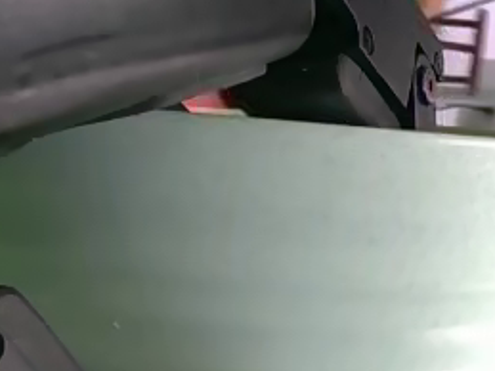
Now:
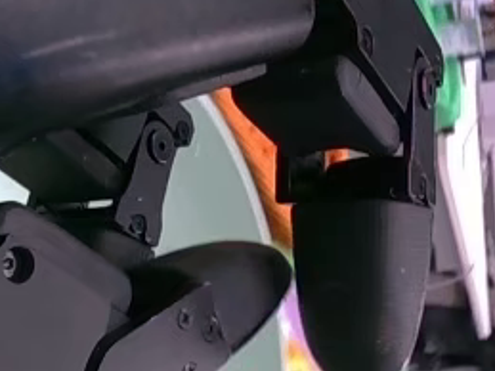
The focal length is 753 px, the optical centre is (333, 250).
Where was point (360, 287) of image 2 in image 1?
out of view
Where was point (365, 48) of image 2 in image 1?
on the gripper
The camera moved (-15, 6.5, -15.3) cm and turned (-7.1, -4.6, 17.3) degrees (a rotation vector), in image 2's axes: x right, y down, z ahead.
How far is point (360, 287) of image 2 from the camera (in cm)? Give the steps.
In image 1: out of view, so can't triangulate
Depth by eye ≈ 13.7 cm
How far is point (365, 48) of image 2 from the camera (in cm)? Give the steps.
In image 1: it moves with the camera, so can't triangulate
Depth by eye ≈ 11.9 cm
